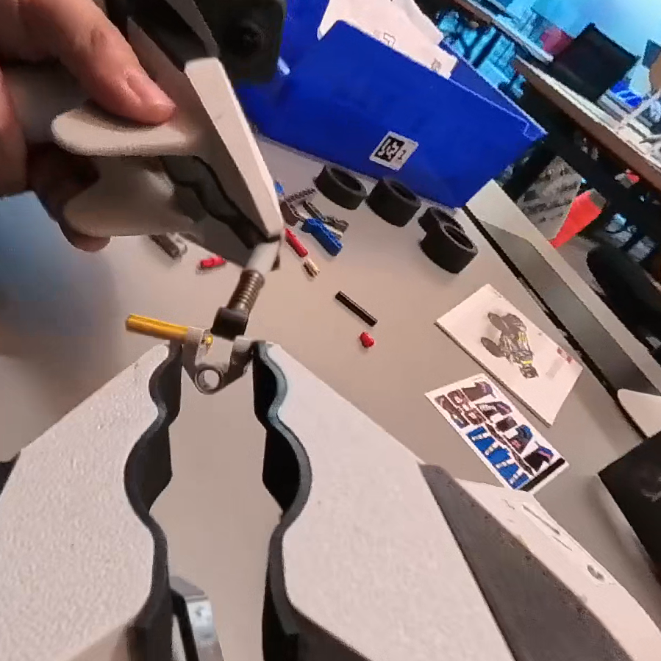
**Question:** Straight-line distance, the surface at (x=384, y=227) to the surface at (x=79, y=645)?
[A] 50 centimetres [B] 33 centimetres
**Answer:** A

**Question:** Where along the depth axis is the surface at (x=79, y=645), counting from the camera?
[A] 3 centimetres [B] 6 centimetres
**Answer:** B

**Question:** What's the distance to the surface at (x=415, y=231) from the camera position?
[A] 111 centimetres [B] 57 centimetres
**Answer:** B

**Question:** Going by depth from the camera, is the surface at (x=384, y=227) the nearer one relative to the surface at (x=54, y=306)?
[A] No [B] Yes
**Answer:** A

